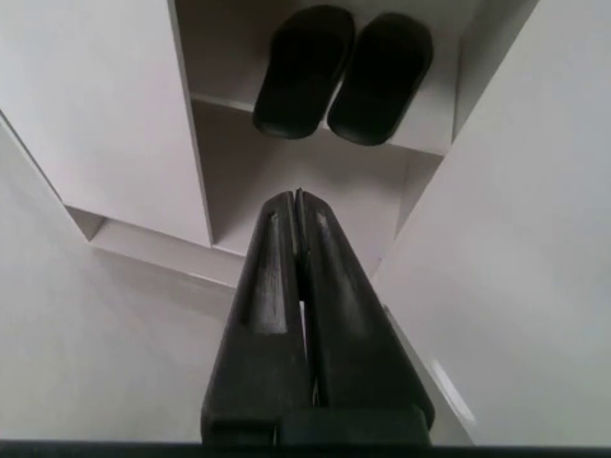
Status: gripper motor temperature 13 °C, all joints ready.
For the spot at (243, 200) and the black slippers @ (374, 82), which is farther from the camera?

spot at (243, 200)

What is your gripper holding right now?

Nothing

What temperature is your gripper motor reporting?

My gripper motor is reporting 13 °C.

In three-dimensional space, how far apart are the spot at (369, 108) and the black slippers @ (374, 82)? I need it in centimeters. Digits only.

3.3

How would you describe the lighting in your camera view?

Dim and somewhat dull

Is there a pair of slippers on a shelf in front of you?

Yes, a pair of dark slippers is on the shelf.

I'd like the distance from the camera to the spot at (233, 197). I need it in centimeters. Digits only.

67.5

